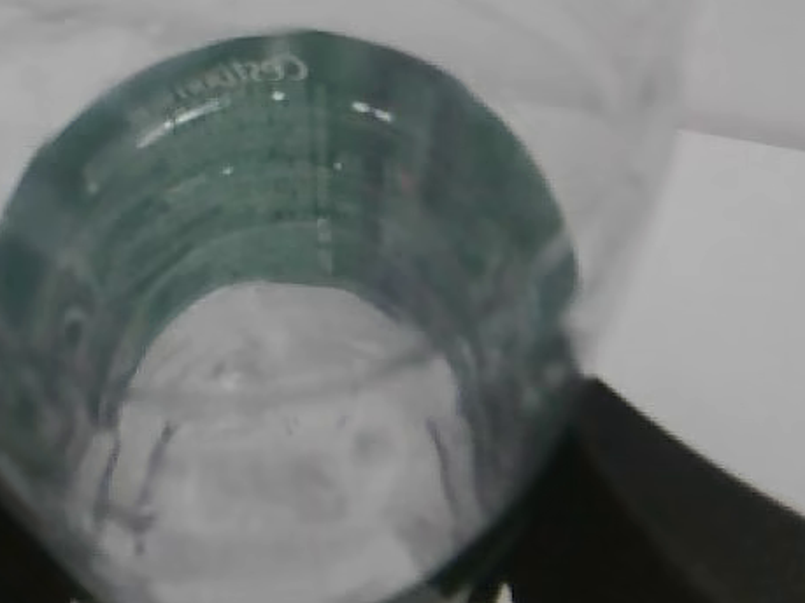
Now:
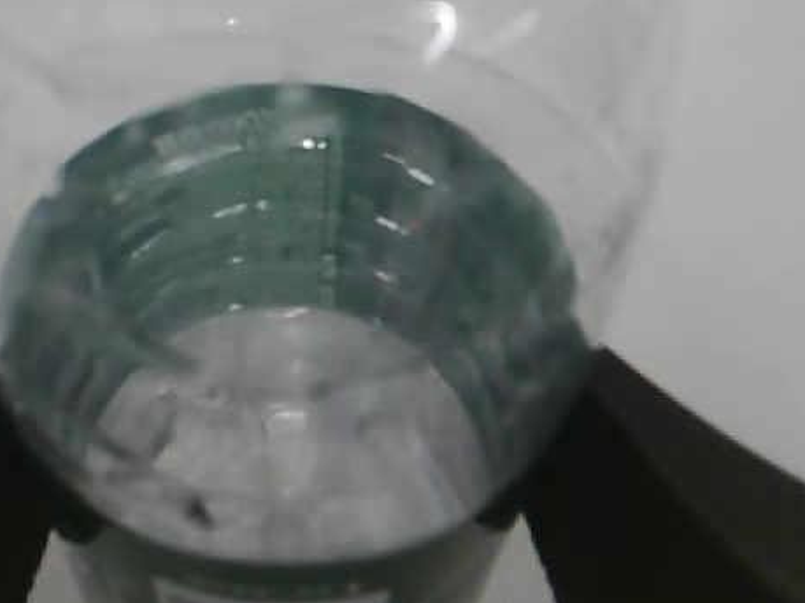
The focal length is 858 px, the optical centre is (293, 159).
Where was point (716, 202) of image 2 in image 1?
hidden
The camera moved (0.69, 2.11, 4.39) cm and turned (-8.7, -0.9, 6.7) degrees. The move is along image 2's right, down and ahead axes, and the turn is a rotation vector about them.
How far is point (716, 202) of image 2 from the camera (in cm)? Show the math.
In image 1: hidden, so can't triangulate
Depth by eye ≈ 21.2 cm
